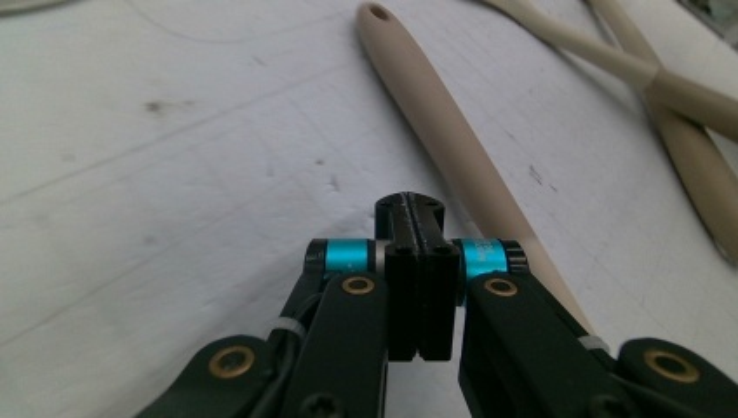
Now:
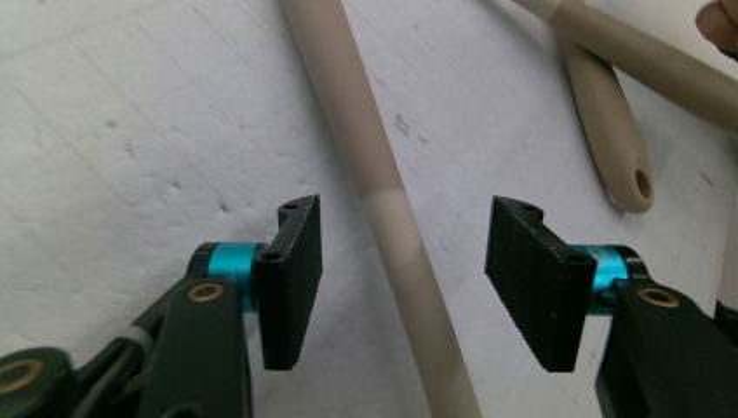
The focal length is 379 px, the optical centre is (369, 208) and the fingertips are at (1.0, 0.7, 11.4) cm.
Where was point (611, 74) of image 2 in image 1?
[705, 134]
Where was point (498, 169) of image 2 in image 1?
[619, 218]
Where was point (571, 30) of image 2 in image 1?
[666, 97]
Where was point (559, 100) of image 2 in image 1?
[657, 157]
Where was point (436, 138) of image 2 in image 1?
[564, 187]
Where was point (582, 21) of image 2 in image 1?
[675, 90]
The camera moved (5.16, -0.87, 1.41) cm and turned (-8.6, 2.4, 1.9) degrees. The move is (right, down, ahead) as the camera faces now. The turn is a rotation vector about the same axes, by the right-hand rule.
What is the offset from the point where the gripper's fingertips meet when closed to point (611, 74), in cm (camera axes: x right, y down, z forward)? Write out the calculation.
In image 1: (705, 134)
Lens distortion: small
With the camera's turn undone = (705, 134) rotated by (8.6, -2.4, -1.9) degrees = (688, 65)
Parallax in x = 688 − 611 = 77 px
Pixels from centre = 688 − 369 = 319 px
Depth = (focal length × move right − pixels from centre × move ahead) / parallax = (379 × 5.16 − 319 × 1.41) / 77 = (1955.64 − 449.79) / 77 = 1505.85 / 77 = 19.6 cm
Right of the camera ≈ 12.7 cm
Down from the camera ≈ -7.0 cm
Offset = (right, down, depth) − fingertips = (12.7, -7.0, 19.6) − (1.0, 0.7, 11.4) = (11.7, -7.7, 8.2) cm
Between the fingers? no
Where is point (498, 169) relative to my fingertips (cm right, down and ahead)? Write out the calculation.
In image 1: (619, 218)
Lens distortion: small
With the camera's turn undone = (619, 218) rotated by (8.6, -2.4, -1.9) degrees = (598, 153)
Parallax in x = 598 − 498 = 100 px
Pixels from centre = 598 − 369 = 229 px
Depth = (focal length × move right − pixels from centre × move ahead) / parallax = (379 × 5.16 − 229 × 1.41) / 100 = (1955.64 − 322.89) / 100 = 1632.75 / 100 = 16.3 cm
Right of the camera = (x − centre x) × depth / focal length = (498 − 369) × 16.3 / 379 = 5.5 cm
Down from the camera = (y − centre y) × depth / focal length = (169 − 208) × 16.3 / 379 = -1.7 cm
Offset = (right, down, depth) − fingertips = (5.5, -1.7, 16.3) − (1.0, 0.7, 11.4) = (4.5, -2.4, 4.9) cm
Between the fingers? no
